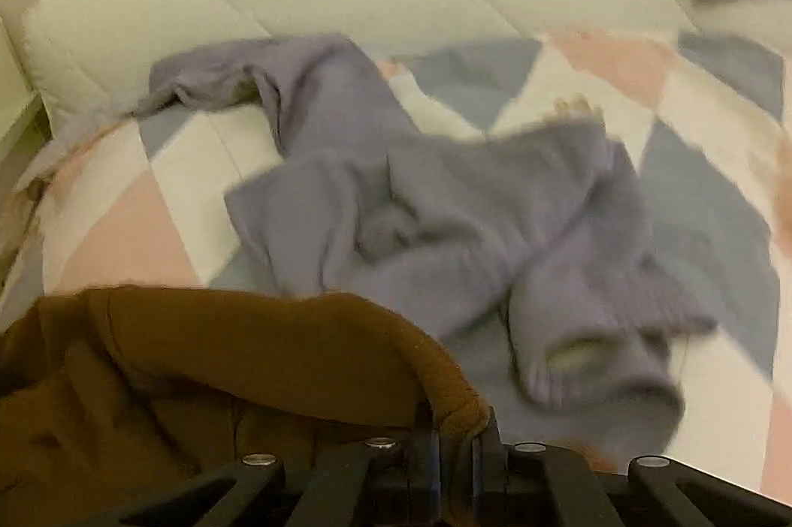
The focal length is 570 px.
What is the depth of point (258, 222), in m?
0.330
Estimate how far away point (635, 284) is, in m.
0.290
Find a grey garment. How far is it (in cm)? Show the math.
Location: (442, 230)
Edge pixels: (260, 273), (656, 262)
Size in the image = √((656 - 260)² + (273 - 262)²) = 396 px
Physical size ≈ 22.6 cm
Depth = focal length × physical size / size in the image = 570 × 22.6 / 396 = 32.5 cm
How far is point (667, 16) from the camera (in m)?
0.516
